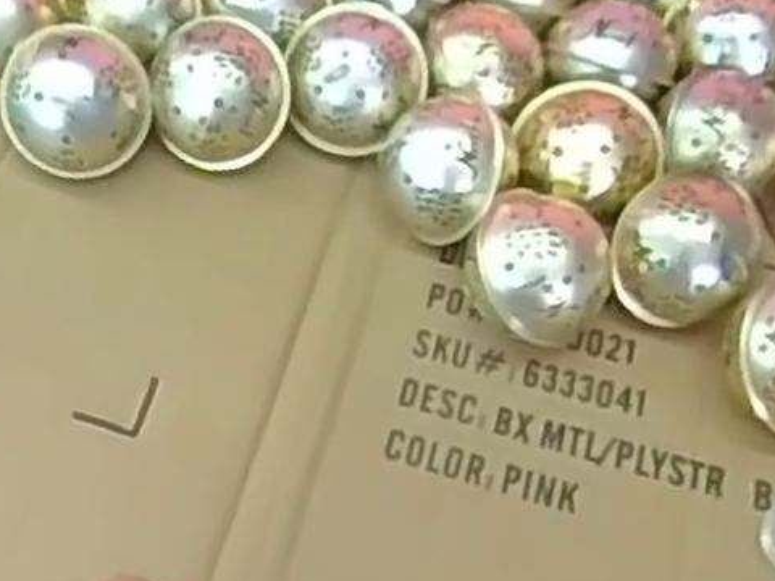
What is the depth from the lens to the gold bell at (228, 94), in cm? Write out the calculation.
Edge pixels: (219, 15), (219, 173)
Physical span parallel to the image plane ~ 6.7 cm
Apparent span = 173 - 15 = 158 px
Focal length ~ 1230 px
Distance = focal length * physical span / apparent span = 1230 * 6.7 / 158 = 52.2 cm
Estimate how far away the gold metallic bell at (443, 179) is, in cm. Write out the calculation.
Edge pixels: (443, 94), (443, 246)
Physical span parallel to the image plane ~ 6.1 cm
Apparent span = 246 - 94 = 152 px
Distance = focal length * physical span / apparent span = 1230 * 6.1 / 152 = 49.4 cm
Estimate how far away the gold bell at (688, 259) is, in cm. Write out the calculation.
Edge pixels: (682, 172), (682, 328)
Physical span parallel to the image plane ~ 6.0 cm
Apparent span = 328 - 172 = 156 px
Distance = focal length * physical span / apparent span = 1230 * 6.0 / 156 = 47.3 cm
